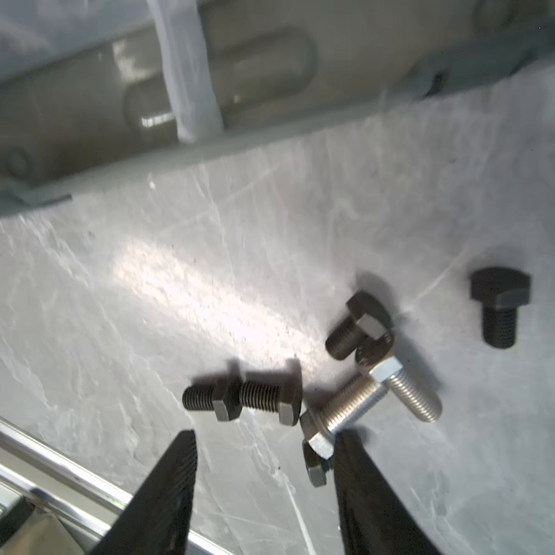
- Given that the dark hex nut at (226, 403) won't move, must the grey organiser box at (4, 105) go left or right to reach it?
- Right
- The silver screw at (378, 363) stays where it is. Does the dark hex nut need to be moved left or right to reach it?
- Right
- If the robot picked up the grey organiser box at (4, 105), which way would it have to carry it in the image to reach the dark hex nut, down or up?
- Down
